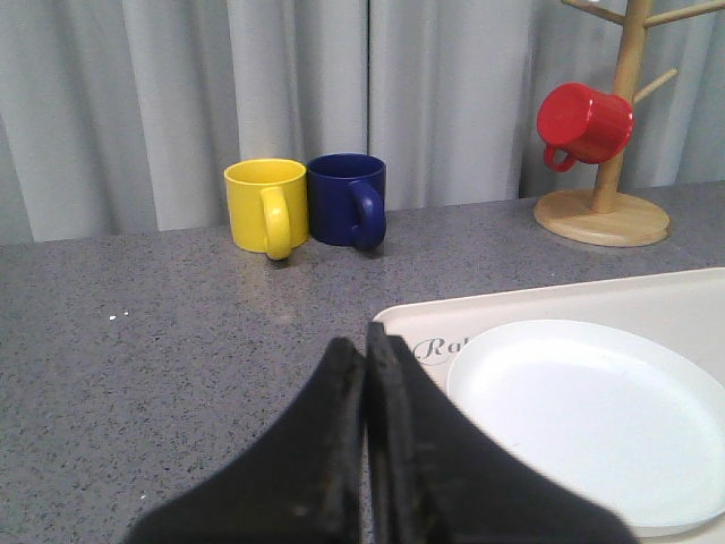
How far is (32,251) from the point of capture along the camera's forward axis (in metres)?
0.625

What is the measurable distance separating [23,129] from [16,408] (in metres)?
0.326

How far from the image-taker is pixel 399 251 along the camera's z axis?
2.000ft

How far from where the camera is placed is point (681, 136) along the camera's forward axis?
745 mm

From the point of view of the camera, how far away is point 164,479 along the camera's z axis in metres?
0.340

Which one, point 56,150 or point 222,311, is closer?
point 222,311

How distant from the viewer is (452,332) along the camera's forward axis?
0.468m

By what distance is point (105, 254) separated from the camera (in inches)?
24.25

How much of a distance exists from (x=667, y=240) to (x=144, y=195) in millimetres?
604

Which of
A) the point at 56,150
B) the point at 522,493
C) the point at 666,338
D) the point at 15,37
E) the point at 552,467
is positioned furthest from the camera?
the point at 56,150

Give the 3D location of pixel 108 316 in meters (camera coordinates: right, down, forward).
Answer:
(-0.229, 0.063, 0.502)

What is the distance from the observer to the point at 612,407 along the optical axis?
38.5cm

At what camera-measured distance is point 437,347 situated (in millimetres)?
450

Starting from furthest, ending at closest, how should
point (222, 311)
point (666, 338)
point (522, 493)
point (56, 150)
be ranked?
point (56, 150) → point (222, 311) → point (666, 338) → point (522, 493)

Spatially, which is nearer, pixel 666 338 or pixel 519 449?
pixel 519 449

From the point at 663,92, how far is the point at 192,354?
0.652 m

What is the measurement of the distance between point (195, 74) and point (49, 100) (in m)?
0.153

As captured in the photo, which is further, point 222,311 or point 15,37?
point 15,37

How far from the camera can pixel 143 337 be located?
47.4 cm

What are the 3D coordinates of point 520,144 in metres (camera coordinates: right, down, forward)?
(0.198, -0.129, 0.704)

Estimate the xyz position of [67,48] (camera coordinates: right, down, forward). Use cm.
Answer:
(-31.2, -20.9, 59.1)

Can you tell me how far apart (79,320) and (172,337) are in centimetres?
9.6

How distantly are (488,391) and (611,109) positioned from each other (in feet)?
1.055
